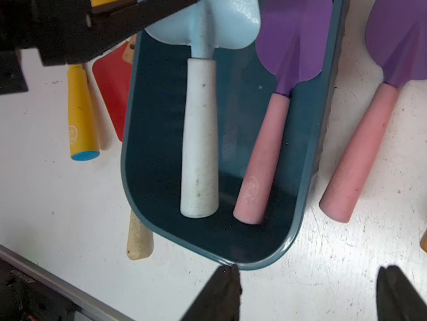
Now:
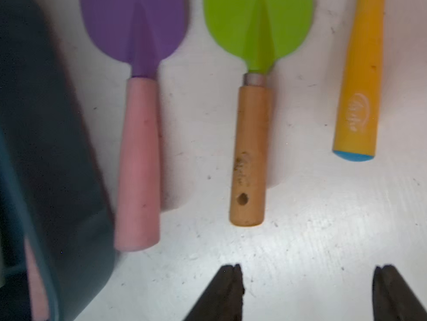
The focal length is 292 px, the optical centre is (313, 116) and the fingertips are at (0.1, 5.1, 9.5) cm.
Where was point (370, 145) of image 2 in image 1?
out of view
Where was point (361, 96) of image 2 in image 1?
out of view
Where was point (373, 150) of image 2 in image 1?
out of view
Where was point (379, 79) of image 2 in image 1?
out of view
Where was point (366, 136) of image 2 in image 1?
out of view
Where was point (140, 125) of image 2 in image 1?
[378, 125]
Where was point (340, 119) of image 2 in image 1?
out of view
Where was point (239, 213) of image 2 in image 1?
out of view
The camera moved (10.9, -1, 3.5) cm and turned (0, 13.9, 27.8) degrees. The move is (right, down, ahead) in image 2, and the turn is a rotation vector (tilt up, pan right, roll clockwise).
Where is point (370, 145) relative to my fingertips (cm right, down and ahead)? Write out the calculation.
Match in image 1: out of view, so can't triangulate
Depth ≈ 17.2 cm
Right of the camera = (x - centre x) × depth / focal length = (370 - 313) × 17.2 / 292 = 3.4 cm
Down from the camera = (y - centre y) × depth / focal length = (145 - 116) × 17.2 / 292 = 1.7 cm
From the fingertips = (right, down, depth) - fingertips = (3.4, 1.7, 17.2) - (0.1, 5.1, 9.5) = (3.3, -3.4, 7.7) cm
Between the fingers? no
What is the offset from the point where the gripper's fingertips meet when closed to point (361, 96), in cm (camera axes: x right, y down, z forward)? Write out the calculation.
Match in image 1: out of view, so can't triangulate
Depth ≈ 17.3 cm
Right of the camera = (x - centre x) × depth / focal length = (361 - 313) × 17.3 / 292 = 2.8 cm
Down from the camera = (y - centre y) × depth / focal length = (96 - 116) × 17.3 / 292 = -1.2 cm
From the fingertips = (right, down, depth) - fingertips = (2.8, -1.2, 17.3) - (0.1, 5.1, 9.5) = (2.7, -6.3, 7.8) cm
Between the fingers? no
